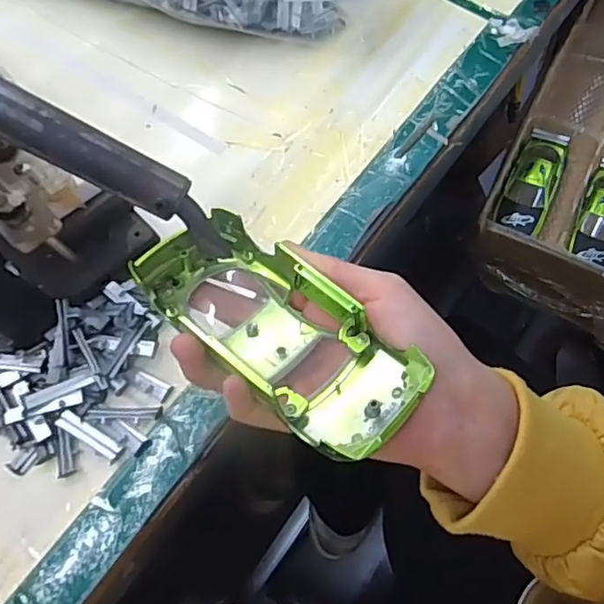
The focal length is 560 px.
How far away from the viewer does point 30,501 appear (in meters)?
0.377

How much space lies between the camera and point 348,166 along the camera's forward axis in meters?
0.422

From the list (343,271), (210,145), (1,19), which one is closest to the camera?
(343,271)

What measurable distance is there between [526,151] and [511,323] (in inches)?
19.41

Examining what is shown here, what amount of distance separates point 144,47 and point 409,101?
22.9 cm

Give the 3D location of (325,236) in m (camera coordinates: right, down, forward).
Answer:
(0.022, -0.049, 0.403)

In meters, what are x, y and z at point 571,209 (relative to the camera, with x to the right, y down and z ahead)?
(0.284, -0.098, 0.531)

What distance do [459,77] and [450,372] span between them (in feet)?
1.024

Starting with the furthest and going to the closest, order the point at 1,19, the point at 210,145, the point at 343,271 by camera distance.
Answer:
the point at 1,19, the point at 210,145, the point at 343,271

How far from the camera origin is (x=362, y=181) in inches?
16.34

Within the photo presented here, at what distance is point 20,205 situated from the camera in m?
0.336

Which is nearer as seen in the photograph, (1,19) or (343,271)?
(343,271)

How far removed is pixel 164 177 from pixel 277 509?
78.6cm

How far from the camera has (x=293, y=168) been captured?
1.412ft

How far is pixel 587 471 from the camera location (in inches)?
9.71

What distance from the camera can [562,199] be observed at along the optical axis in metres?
0.551

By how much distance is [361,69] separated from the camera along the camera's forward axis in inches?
17.73

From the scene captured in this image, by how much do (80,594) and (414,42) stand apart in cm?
44.5

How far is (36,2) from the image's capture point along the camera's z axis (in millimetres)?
536

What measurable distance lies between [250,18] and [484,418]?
0.384 m

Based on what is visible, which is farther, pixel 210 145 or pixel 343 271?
pixel 210 145

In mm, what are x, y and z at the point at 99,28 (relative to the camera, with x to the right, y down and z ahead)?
(-162, -236, 516)
